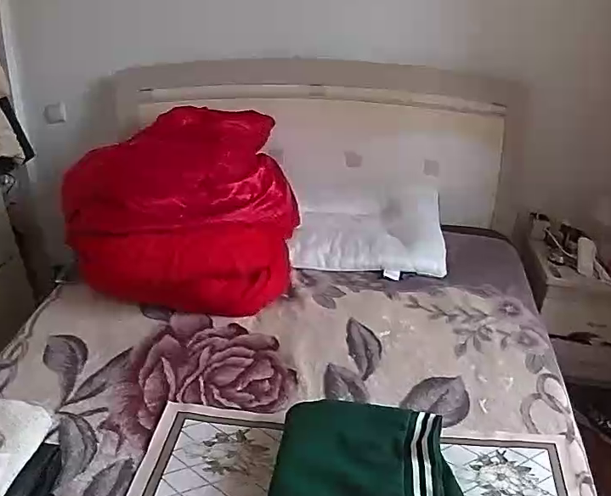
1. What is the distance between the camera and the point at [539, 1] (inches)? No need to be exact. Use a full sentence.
Looking through the camera, the point at [539, 1] is about 61 inches away.
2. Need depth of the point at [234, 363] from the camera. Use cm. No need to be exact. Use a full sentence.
The point at [234, 363] sits 115 centimeters from the camera.
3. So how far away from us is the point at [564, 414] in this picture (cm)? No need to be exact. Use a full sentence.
In camera coordinates, the point at [564, 414] has a depth of 101 centimeters.
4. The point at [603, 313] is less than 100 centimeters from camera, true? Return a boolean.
false
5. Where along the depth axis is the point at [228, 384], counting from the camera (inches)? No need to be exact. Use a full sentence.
The range from the camera to the point at [228, 384] is 43 inches.
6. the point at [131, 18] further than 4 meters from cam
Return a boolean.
false
